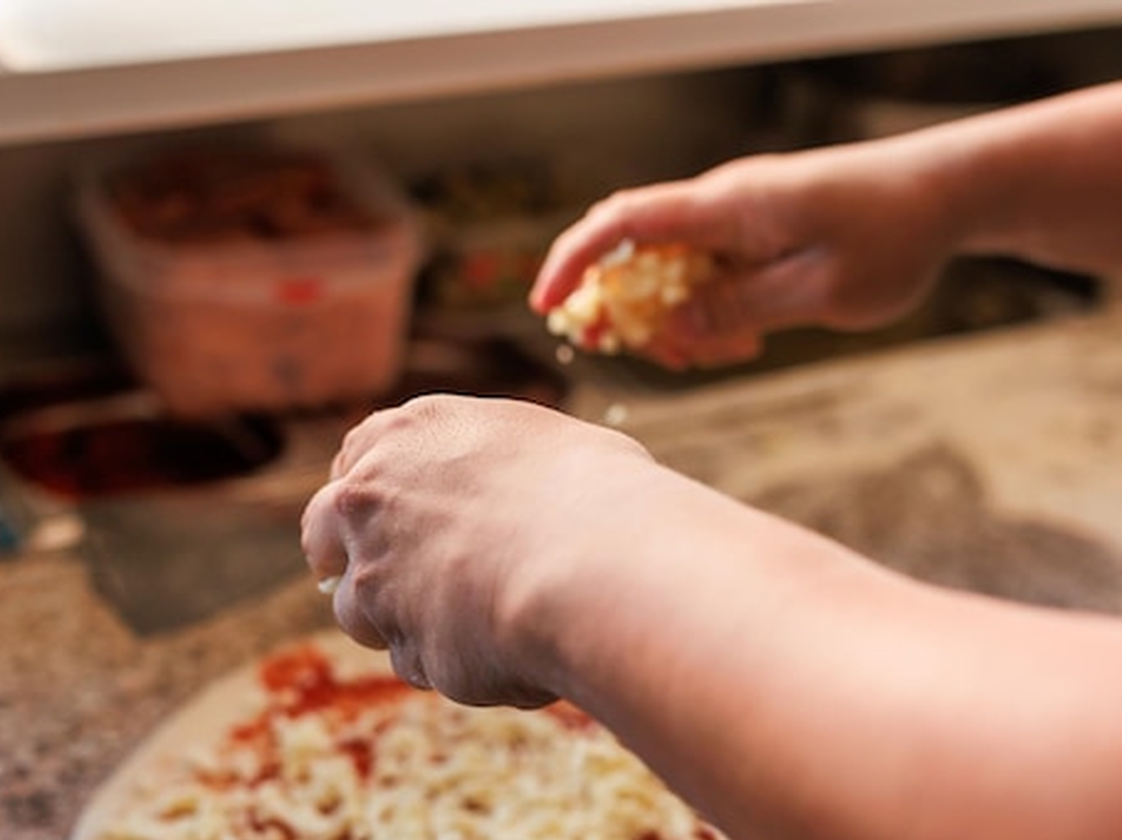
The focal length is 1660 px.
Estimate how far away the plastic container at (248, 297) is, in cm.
123.9
